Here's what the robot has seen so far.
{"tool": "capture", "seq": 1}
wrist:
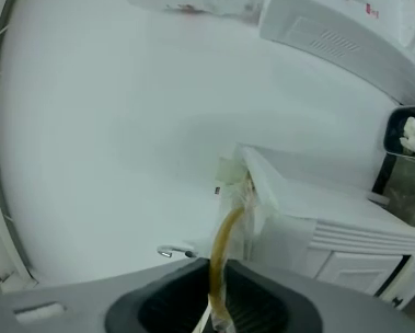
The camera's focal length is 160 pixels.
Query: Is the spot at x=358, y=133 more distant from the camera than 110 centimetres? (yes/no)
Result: No.
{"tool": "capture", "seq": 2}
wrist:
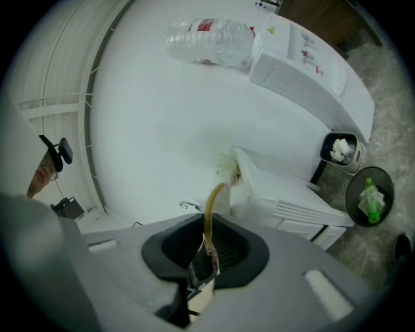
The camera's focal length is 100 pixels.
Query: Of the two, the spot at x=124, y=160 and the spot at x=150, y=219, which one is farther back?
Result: The spot at x=150, y=219.
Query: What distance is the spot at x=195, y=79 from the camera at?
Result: 49.0 centimetres.
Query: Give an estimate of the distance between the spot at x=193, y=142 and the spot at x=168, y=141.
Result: 19.7 centimetres.
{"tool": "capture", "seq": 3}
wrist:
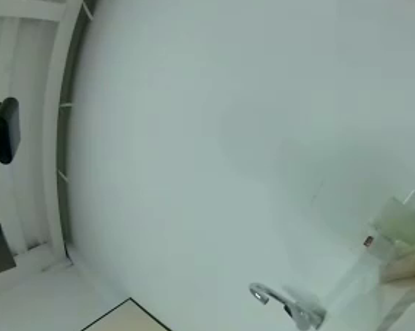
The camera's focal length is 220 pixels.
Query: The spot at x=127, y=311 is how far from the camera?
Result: 134.5 centimetres.
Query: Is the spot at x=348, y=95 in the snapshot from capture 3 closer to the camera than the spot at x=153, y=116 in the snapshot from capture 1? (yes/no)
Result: Yes.
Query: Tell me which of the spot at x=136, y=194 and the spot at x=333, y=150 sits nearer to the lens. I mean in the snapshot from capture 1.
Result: The spot at x=333, y=150.
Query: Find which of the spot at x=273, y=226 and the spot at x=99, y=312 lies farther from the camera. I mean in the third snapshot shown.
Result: The spot at x=99, y=312.
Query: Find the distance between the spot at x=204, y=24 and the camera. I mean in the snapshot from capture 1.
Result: 51.1 centimetres.
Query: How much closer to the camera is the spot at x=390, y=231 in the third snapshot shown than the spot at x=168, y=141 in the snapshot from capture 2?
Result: 32.6 centimetres.
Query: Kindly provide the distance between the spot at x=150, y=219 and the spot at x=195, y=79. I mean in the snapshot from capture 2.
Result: 150.0 centimetres.
